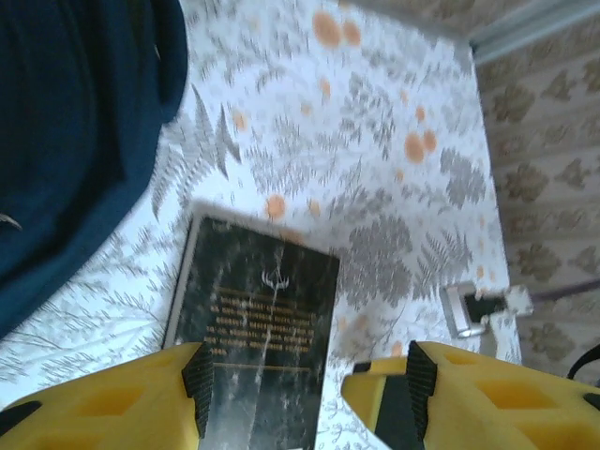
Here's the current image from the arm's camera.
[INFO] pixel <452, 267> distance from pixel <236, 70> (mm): 374
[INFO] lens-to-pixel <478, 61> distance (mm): 668
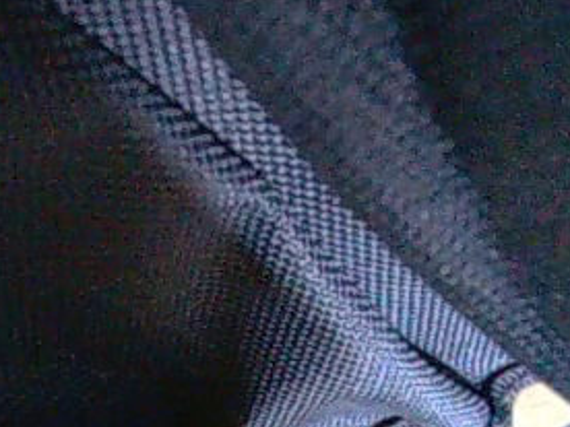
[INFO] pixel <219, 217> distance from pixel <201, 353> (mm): 17
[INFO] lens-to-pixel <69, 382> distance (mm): 76
